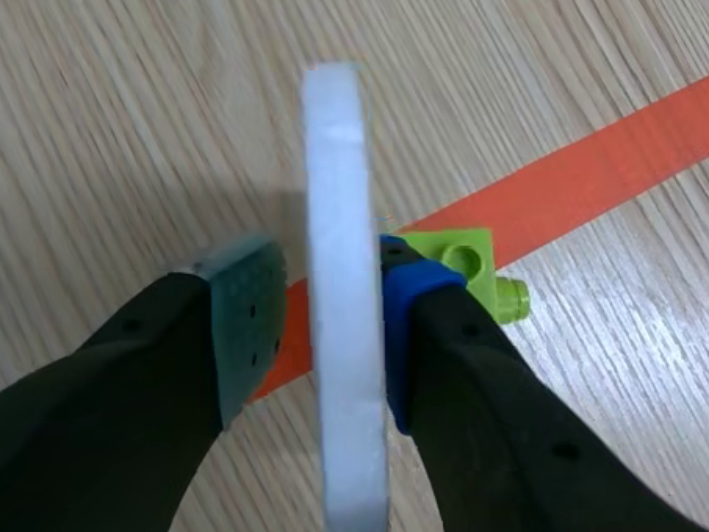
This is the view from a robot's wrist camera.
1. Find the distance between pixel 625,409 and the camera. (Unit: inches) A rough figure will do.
The z-distance from the camera to pixel 625,409 is 7 inches.
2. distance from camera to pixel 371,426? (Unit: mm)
Relative to the camera, pixel 371,426 sits at a depth of 72 millimetres.
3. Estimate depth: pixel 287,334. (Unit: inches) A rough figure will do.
From the lens, pixel 287,334 is about 6 inches away.
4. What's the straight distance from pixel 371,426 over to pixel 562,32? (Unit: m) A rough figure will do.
The estimated distance from pixel 562,32 to pixel 371,426 is 0.15 metres.
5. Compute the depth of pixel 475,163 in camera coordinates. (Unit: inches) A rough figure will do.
The camera is separated from pixel 475,163 by 7 inches.
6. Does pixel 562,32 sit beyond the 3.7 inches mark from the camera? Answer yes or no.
Yes.
